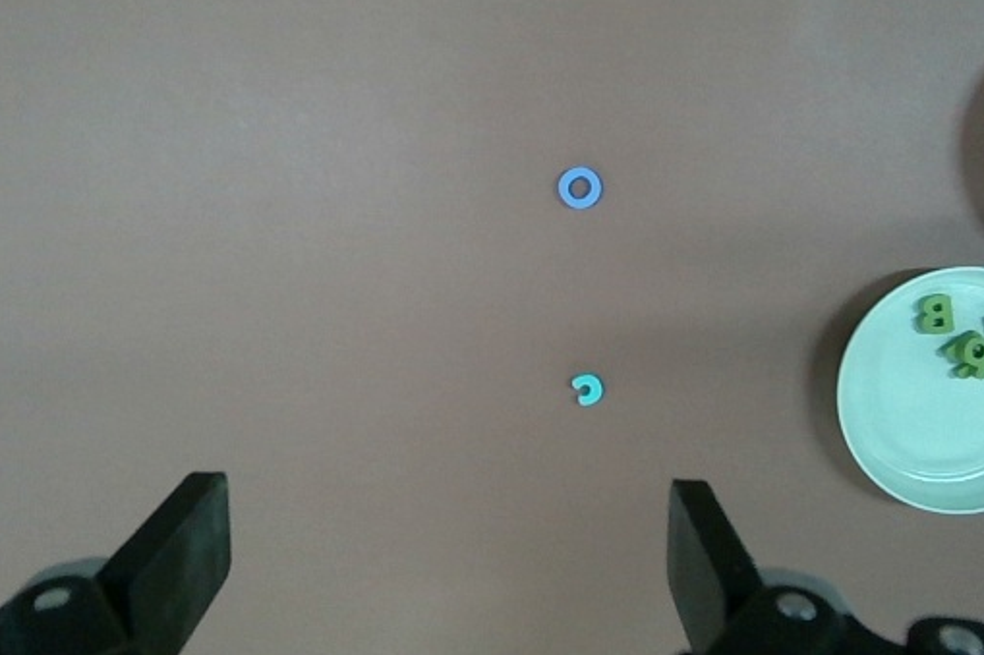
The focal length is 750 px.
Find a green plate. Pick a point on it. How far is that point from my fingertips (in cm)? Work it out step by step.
Where the fingertips would meet: at (450, 515), depth ≈ 16.4 cm
Green plate: at (952, 445), depth ≈ 60.4 cm
Forward = object depth - fingertip depth = 60.4 - 16.4 = 44.0 cm
Right of the fingertips ≈ 38.0 cm
Down from the fingertips ≈ 11.1 cm
Distance = √(forward² + right² + down²) = √(44.0² + 38.0² + 11.1²) = 59.2 cm
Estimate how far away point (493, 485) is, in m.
0.616
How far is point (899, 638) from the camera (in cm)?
61.8
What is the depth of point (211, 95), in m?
0.596
